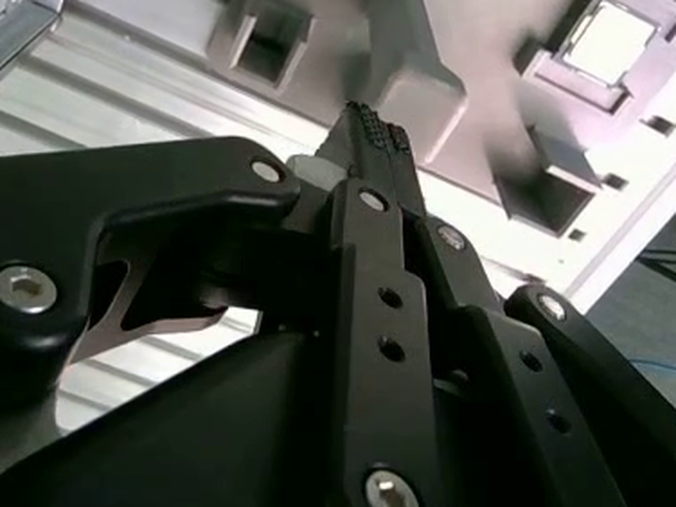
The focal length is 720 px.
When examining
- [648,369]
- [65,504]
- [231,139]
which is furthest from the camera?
[648,369]

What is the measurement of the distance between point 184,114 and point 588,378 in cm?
31.6

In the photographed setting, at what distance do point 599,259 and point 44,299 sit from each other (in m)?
0.418

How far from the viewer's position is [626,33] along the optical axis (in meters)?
0.336

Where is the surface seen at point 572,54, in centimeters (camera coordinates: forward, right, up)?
(34.2, 11.4, 9.6)

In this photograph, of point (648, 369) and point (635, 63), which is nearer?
point (635, 63)

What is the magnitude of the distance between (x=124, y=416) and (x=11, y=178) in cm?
3.5

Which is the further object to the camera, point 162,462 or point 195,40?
point 195,40

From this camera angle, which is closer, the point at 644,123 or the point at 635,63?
the point at 635,63

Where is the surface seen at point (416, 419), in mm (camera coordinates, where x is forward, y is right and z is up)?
(76, 8, -17)

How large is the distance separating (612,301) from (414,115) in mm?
1469

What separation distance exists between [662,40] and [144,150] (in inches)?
12.76

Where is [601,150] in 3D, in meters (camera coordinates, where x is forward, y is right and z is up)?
(0.389, 0.143, 0.057)

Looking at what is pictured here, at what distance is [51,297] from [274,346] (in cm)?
2.7

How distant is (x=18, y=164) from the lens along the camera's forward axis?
0.087m

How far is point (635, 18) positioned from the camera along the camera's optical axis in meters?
0.332

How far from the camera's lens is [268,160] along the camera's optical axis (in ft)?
0.394

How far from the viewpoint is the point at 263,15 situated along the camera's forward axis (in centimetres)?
33.5

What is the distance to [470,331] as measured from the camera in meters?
0.102

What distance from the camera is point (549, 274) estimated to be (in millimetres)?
447

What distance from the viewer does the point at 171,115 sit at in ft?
1.263

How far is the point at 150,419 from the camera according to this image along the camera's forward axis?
2.75 inches

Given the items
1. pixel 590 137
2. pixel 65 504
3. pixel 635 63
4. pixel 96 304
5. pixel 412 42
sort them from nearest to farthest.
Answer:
1. pixel 65 504
2. pixel 96 304
3. pixel 412 42
4. pixel 635 63
5. pixel 590 137
